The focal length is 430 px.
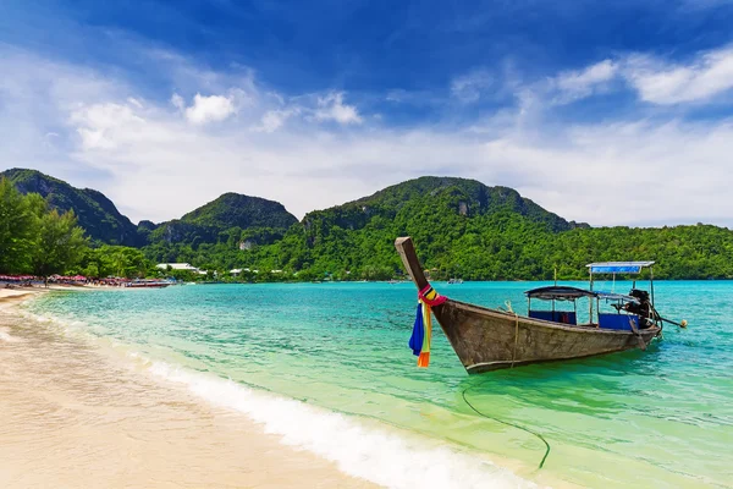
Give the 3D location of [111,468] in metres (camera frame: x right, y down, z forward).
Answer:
(-2.80, 2.47, 4.69)

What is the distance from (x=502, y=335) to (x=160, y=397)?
751cm

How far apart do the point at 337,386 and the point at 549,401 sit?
179 inches

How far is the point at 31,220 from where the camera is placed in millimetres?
51094

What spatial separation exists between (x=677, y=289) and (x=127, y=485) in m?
91.9

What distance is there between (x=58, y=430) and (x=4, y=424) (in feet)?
2.91

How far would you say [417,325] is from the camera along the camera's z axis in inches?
340

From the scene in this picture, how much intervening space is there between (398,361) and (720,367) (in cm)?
949

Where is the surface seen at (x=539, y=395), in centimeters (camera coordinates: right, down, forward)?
(369, 322, 909)

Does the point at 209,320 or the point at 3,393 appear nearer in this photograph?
the point at 3,393

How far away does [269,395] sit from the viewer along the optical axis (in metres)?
8.53

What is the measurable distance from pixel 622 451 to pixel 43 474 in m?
7.25

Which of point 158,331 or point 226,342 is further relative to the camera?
point 158,331

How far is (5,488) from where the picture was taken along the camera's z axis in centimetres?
409

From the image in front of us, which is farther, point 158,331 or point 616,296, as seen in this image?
point 158,331

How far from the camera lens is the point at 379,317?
29.0 m

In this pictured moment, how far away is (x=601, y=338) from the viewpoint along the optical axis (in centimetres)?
1274

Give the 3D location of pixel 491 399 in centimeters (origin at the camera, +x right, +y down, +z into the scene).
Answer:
(256, 316, 872)

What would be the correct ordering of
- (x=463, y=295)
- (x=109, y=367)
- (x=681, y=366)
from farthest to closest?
(x=463, y=295)
(x=681, y=366)
(x=109, y=367)

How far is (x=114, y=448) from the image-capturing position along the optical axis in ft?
17.5

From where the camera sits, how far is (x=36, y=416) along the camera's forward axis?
6527 millimetres

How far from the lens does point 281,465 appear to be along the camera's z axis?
16.4 feet

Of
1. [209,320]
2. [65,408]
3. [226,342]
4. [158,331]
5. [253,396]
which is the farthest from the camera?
[209,320]
